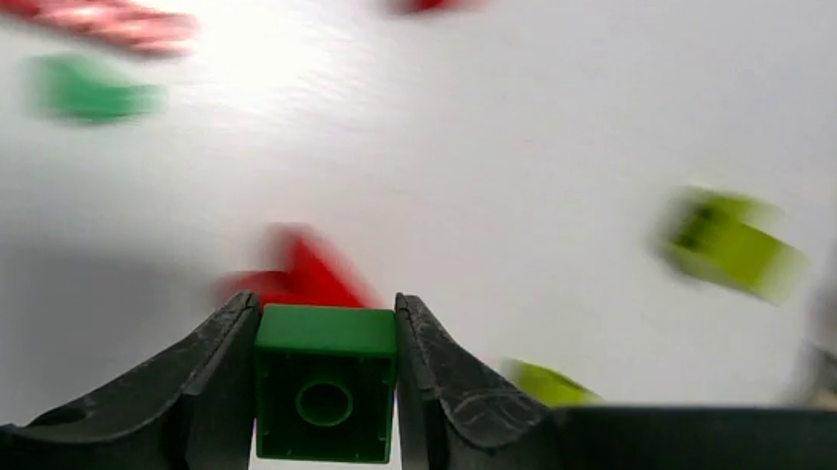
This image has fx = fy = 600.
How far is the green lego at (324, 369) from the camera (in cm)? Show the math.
True size ~ 3.4 cm
Endpoints: (321, 459), (327, 307)
Size in pixels = sqrt((327 - 321)**2 + (459 - 307)**2) = 152 px
Distance = focal length * true size / size in pixels = 600 * 3.4 / 152 = 13.4 cm
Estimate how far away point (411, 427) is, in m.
0.10
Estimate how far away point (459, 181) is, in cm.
29.4
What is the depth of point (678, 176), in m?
0.36
